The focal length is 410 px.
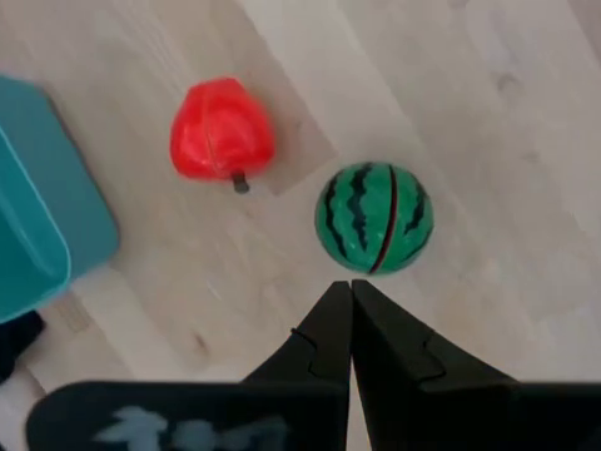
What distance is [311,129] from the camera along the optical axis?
0.246 m

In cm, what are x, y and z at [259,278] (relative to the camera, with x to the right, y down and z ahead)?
(-2.8, 3.6, 27.8)

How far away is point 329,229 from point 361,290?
10.7cm

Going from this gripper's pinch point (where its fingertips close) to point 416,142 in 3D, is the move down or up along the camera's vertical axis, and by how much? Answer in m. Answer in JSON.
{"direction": "up", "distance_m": 0.067}

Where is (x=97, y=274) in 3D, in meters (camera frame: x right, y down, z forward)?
(-0.155, 0.038, 0.311)

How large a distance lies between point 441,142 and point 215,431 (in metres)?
0.223

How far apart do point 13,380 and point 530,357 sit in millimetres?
416

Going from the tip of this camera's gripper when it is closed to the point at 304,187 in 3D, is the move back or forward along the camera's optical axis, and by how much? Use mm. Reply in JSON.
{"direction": "forward", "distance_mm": 146}

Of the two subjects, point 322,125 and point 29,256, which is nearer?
point 322,125

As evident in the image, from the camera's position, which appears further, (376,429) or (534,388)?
(376,429)

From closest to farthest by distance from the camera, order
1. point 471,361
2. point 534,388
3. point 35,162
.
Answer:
point 534,388 < point 471,361 < point 35,162

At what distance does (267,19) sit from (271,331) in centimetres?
20.1

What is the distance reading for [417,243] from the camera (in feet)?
0.636

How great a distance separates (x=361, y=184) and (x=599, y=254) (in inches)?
5.71

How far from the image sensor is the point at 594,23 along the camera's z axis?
0.199 m

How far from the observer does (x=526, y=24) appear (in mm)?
206

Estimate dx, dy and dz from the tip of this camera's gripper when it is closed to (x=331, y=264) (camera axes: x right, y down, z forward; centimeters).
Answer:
(0.7, 0.7, 15.5)

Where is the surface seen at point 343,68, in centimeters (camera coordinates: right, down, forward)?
(2.5, -9.0, 23.3)

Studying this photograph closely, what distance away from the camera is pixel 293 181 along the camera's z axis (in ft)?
0.841

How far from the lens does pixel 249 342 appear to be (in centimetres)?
29.3

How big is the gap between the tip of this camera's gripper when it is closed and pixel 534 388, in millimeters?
76

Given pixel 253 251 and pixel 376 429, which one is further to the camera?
pixel 253 251

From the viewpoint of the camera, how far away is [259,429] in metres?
0.035

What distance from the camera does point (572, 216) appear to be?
22.2 centimetres

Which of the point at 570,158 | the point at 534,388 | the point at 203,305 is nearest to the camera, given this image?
the point at 534,388

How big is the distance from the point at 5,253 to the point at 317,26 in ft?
0.902

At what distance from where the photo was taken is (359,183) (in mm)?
197
